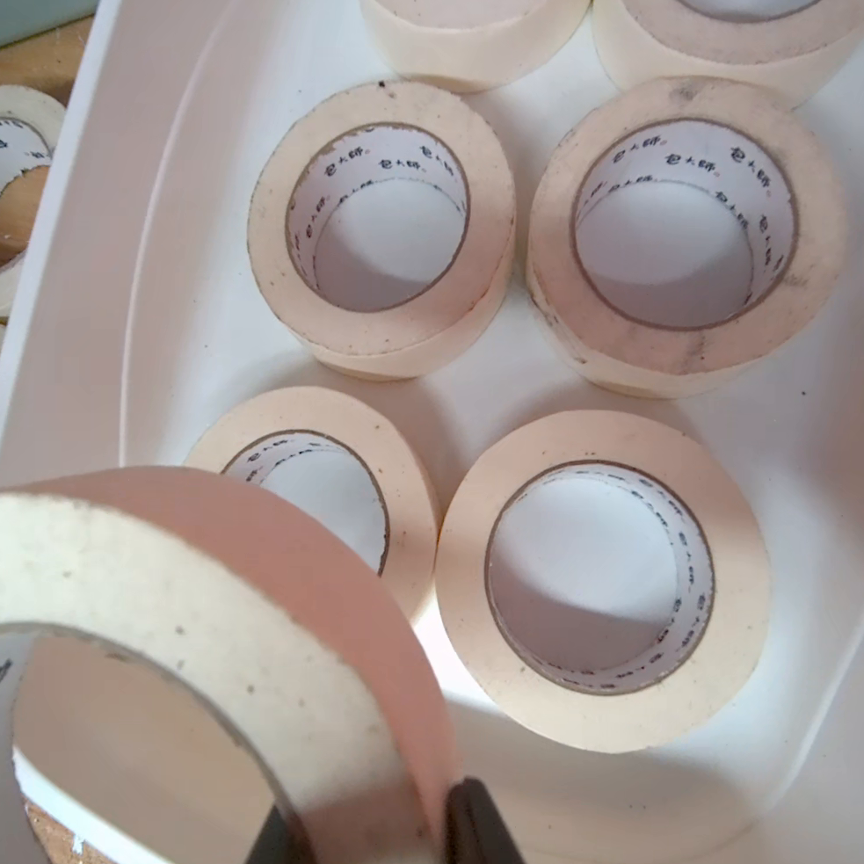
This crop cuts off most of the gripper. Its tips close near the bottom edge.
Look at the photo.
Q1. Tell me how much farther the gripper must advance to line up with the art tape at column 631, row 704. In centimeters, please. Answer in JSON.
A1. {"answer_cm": 7.7}

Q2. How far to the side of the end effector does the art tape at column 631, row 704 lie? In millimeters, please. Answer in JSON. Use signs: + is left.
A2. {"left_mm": -77}

